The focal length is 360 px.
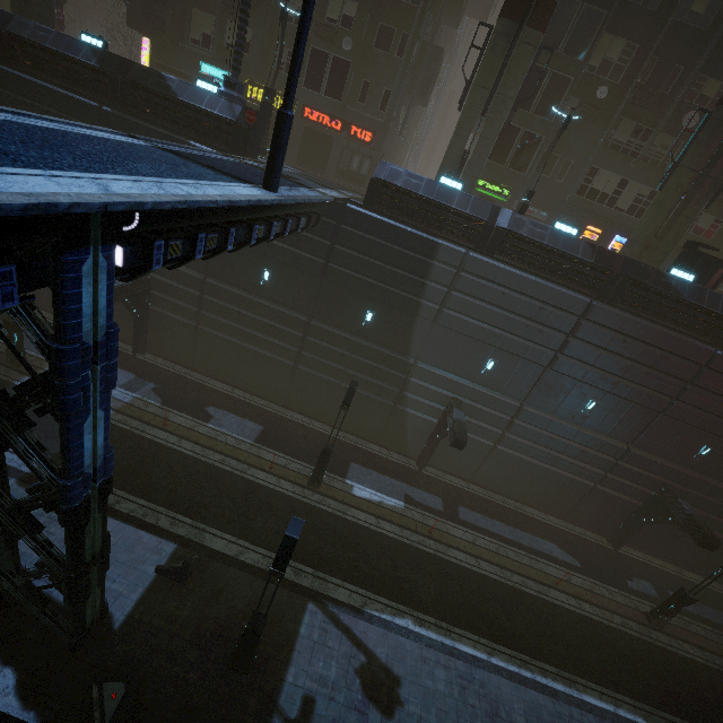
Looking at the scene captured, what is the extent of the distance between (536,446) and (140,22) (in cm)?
3569

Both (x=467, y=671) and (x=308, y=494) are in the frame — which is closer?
(x=467, y=671)

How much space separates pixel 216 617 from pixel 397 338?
1347 centimetres

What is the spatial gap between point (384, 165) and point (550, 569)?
827 inches

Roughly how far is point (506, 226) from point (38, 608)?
2037cm

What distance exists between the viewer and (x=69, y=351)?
18.2ft

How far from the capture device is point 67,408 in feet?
19.7

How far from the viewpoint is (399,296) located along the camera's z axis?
693 inches

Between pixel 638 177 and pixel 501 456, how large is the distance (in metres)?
20.0

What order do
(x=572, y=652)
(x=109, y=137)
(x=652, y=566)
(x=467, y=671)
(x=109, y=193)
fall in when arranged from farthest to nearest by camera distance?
(x=652, y=566)
(x=572, y=652)
(x=467, y=671)
(x=109, y=137)
(x=109, y=193)

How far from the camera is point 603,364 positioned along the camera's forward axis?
17234mm

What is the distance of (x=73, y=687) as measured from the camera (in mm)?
9227

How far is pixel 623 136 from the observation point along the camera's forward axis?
22.5 metres

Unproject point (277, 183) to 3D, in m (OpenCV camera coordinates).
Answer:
(-2.27, -4.81, 9.77)

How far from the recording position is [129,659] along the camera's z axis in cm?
1002

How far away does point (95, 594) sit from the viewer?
373 inches

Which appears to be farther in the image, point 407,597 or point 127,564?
point 407,597

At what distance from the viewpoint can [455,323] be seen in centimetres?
1767

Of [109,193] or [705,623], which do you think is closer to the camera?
[109,193]

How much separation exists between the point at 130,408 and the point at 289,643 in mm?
12712

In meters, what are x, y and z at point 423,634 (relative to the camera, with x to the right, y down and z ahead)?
(2.25, 9.99, 13.23)

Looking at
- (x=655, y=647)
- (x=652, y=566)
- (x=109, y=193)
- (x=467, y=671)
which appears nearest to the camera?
(x=109, y=193)

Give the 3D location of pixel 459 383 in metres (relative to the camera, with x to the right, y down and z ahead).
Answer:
(5.12, 1.15, 18.94)
